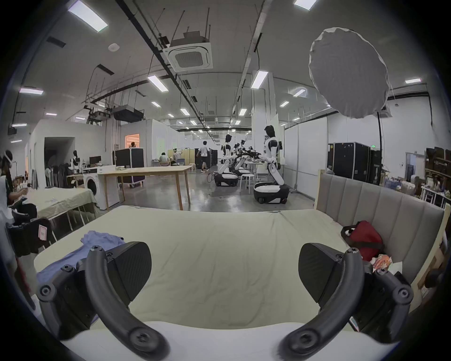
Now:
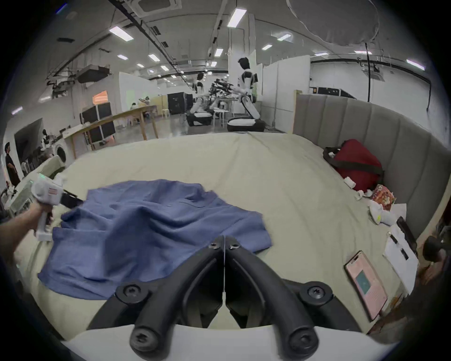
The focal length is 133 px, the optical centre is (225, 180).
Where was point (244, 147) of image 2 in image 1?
[281, 233]
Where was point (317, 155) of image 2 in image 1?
[337, 237]
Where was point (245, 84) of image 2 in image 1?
[271, 153]
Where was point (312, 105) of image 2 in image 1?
[334, 186]
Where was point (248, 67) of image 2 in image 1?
[273, 135]
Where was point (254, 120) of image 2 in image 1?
[278, 186]
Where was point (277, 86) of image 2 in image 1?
[298, 149]
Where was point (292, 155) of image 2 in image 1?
[317, 239]
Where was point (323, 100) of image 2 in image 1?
[343, 183]
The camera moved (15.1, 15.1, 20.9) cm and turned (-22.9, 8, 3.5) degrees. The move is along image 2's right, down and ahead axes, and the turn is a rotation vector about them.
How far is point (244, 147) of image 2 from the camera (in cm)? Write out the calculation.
Match in image 1: (281, 233)
Lens distortion: too large to triangulate
Depth by eye ≈ 65.4 cm
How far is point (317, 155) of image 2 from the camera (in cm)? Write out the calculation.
Match in image 1: (337, 237)
Lens distortion: too large to triangulate
Depth by eye ≈ 58.7 cm
